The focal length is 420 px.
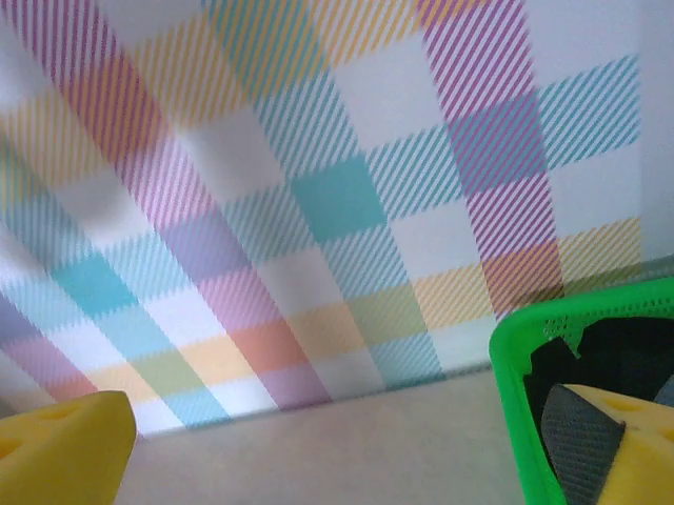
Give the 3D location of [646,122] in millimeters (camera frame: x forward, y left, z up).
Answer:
(404, -310, 130)

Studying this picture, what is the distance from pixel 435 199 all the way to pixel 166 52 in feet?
1.01

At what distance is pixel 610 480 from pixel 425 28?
0.38 metres

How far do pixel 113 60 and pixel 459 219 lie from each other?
390mm

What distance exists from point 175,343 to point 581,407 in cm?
59.0

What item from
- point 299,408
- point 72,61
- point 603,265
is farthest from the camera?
point 299,408

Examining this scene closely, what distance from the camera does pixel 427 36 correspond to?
0.37 m

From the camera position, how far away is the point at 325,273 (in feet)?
1.69

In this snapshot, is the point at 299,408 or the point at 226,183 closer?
the point at 226,183

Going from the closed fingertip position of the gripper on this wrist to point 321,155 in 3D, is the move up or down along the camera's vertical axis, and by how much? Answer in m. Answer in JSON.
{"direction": "up", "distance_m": 0.139}

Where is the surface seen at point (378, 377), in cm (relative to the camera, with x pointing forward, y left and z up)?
(60.7, -6.8, -18.1)

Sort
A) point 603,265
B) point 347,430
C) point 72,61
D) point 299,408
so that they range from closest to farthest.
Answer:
1. point 72,61
2. point 603,265
3. point 347,430
4. point 299,408

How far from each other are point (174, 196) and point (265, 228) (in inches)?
4.29

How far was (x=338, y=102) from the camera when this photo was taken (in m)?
0.40

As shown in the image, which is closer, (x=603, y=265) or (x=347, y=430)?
(x=603, y=265)

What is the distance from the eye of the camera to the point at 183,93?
16.00 inches

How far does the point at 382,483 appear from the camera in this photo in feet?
1.62

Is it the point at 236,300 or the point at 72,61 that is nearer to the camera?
the point at 72,61

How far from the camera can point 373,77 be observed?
1.281 ft

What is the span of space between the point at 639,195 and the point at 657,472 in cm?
48.6

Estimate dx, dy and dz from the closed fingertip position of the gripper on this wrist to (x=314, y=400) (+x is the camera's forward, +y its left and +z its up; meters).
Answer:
(0.548, 0.029, -0.192)

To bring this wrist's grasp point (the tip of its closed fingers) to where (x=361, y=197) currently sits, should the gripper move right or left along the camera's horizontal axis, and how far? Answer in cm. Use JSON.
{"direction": "right", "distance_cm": 3.1}

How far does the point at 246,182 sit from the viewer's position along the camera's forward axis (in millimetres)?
454

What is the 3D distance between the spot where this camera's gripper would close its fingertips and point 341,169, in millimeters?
370

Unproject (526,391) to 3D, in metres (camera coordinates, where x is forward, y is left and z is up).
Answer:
(0.438, -0.207, -0.147)

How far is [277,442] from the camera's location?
23.65 inches

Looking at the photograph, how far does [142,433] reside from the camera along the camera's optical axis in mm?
712
